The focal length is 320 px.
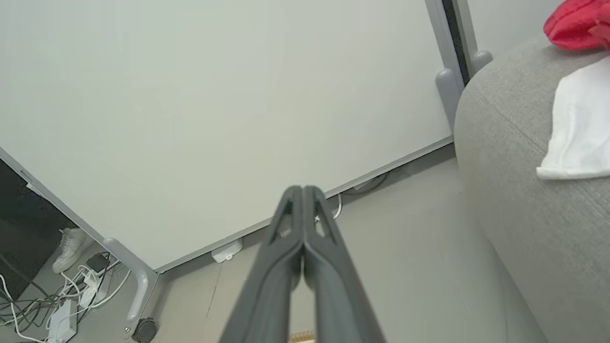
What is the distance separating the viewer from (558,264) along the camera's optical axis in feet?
0.802

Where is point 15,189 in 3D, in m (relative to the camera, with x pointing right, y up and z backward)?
(-1.368, -0.085, -1.450)

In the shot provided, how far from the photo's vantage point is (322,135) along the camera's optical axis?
74.5 centimetres

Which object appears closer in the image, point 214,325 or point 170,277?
point 214,325

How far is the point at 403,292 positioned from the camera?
609 millimetres

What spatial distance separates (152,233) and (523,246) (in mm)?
868

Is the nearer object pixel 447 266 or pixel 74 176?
pixel 447 266

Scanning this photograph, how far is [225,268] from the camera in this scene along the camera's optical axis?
931 millimetres

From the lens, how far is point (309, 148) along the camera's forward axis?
764 mm

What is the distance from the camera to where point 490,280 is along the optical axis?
54.5 centimetres

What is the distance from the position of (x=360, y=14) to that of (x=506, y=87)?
35.3cm

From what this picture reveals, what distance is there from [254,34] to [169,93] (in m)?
0.220

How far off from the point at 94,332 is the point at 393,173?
3.539 feet

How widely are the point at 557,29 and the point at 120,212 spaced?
3.103ft

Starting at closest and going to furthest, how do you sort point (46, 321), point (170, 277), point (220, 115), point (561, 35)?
point (561, 35) < point (220, 115) < point (170, 277) < point (46, 321)

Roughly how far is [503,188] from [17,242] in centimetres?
196.3

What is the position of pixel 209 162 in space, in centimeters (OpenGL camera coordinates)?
(-23.1, 2.2, -77.0)

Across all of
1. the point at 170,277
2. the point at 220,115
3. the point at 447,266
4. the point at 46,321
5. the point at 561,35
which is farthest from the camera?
the point at 46,321

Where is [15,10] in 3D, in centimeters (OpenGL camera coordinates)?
(-54.3, 30.3, -57.4)

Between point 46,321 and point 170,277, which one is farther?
point 46,321

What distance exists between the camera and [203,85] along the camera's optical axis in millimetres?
669

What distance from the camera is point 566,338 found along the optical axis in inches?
10.42

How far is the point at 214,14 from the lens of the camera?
60.0 centimetres
